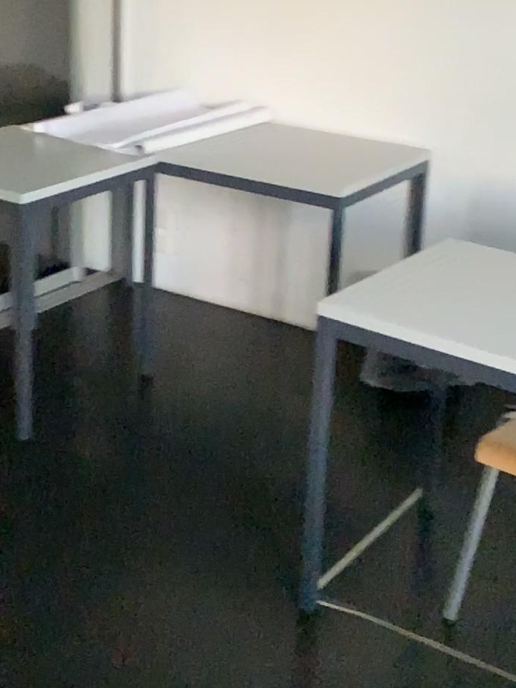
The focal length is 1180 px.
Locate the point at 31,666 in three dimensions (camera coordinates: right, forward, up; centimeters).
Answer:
(-46, 247, -65)

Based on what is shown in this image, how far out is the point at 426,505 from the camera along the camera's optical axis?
313 centimetres

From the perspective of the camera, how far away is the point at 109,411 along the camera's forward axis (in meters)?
3.54

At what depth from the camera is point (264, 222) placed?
13.8 ft

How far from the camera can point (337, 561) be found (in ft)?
9.38

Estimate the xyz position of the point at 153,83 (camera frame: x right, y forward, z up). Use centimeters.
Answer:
(-38, 425, 95)

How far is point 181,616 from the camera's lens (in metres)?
2.65

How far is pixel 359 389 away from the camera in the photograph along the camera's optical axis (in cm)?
375

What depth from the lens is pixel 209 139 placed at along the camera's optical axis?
3.64 meters

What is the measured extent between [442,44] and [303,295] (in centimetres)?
103

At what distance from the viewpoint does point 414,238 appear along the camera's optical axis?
382 centimetres

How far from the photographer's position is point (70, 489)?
10.3 feet

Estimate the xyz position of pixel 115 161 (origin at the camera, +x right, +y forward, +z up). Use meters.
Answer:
(-0.42, 3.42, 0.53)
